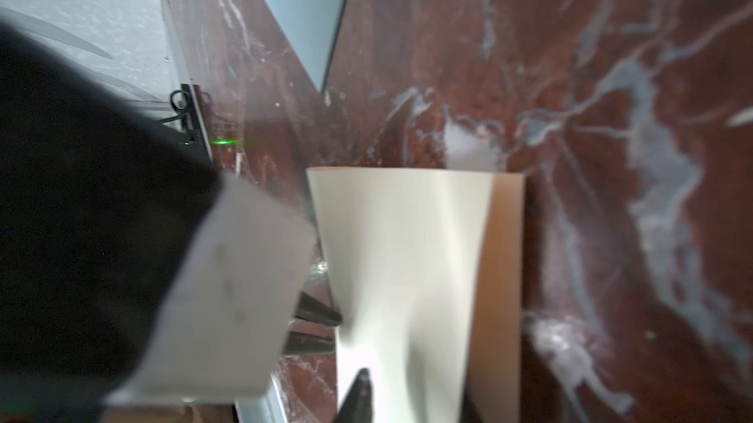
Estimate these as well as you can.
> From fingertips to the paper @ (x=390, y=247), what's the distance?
The gap from the gripper tips to the paper @ (x=390, y=247) is around 41 millimetres.
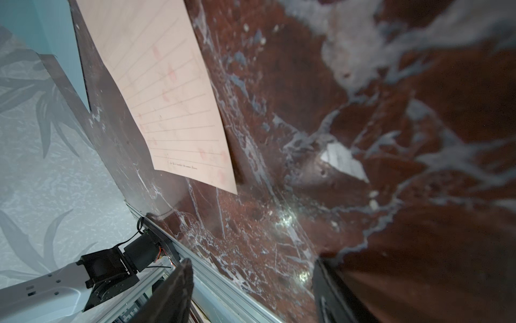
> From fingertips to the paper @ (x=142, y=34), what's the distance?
The gap from the gripper tips to the paper @ (x=142, y=34) is around 142 millimetres.
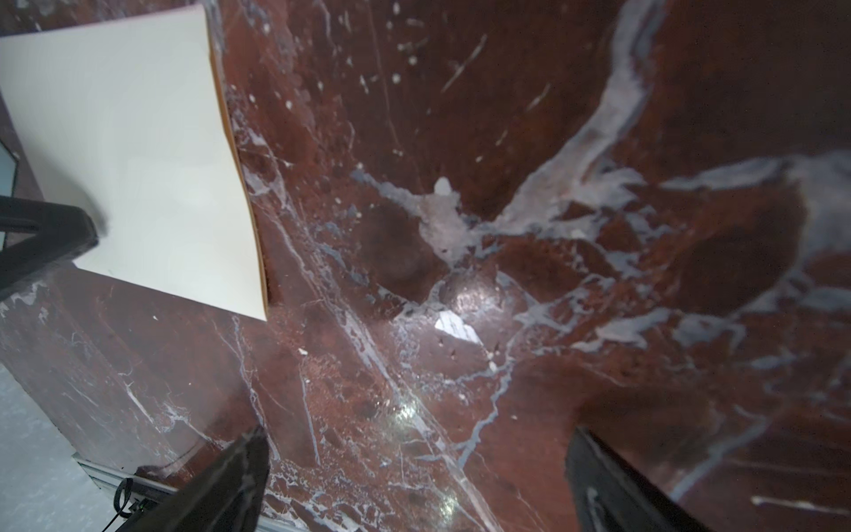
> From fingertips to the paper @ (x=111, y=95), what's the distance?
The gap from the gripper tips to the paper @ (x=111, y=95) is around 174 millimetres.
